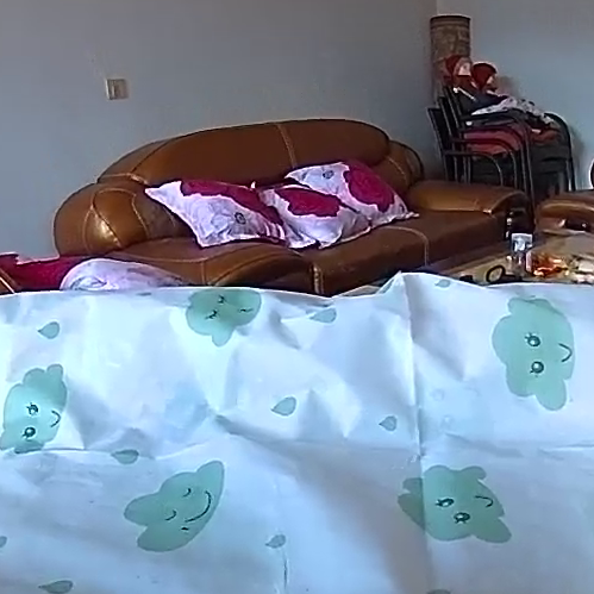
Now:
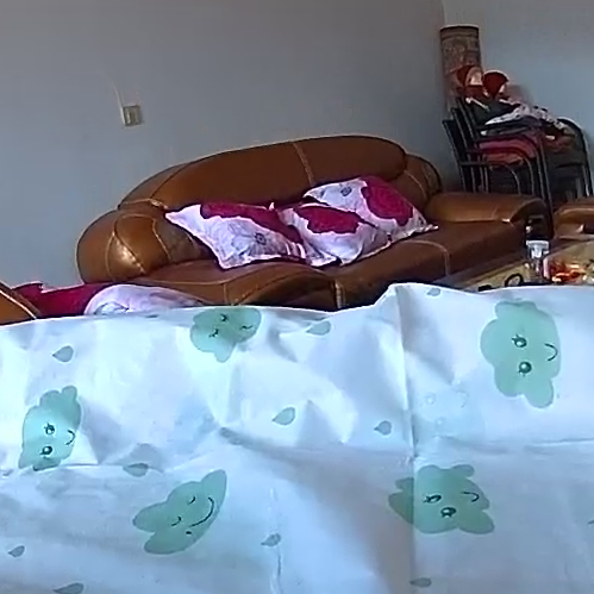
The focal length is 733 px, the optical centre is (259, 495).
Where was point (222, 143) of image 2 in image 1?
[204, 120]
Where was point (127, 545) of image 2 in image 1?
[119, 540]
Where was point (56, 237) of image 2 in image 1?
[28, 208]
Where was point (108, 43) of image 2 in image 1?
[97, 15]
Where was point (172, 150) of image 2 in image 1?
[154, 125]
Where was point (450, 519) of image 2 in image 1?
[464, 525]
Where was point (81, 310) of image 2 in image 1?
[58, 284]
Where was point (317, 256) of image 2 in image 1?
[296, 238]
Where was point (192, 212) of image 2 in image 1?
[172, 188]
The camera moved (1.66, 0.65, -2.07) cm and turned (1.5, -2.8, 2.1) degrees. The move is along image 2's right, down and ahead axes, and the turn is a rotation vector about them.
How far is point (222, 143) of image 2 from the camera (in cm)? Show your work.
Same point in image 1: (204, 120)
Lens distortion: too large to triangulate
Depth by eye ≈ 307.2 cm
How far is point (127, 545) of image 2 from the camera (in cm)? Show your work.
Same point in image 1: (119, 540)
Lens distortion: small
Corrected for the turn = (119, 540) rotated by (-1.5, 2.8, -2.1) degrees = (158, 563)
Shift in x = 158 − 127 = 31 px
Pixels from centre = 158 − 259 = -101 px
Depth = (focal length × move right − pixels from centre × move ahead) / shift = (733 × 1.66 − (-101) × (-2.07)) / 31 = (1216.78 − 209.07) / 31 = 1007.71 / 31 = 32.5 cm
